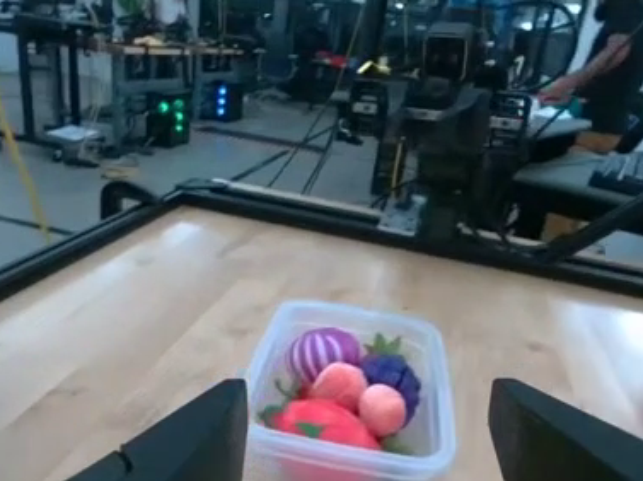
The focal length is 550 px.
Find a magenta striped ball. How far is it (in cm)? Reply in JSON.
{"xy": [324, 347], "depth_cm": 38.0}
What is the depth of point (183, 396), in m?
0.384
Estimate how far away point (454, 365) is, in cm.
47.3
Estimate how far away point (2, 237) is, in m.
2.617
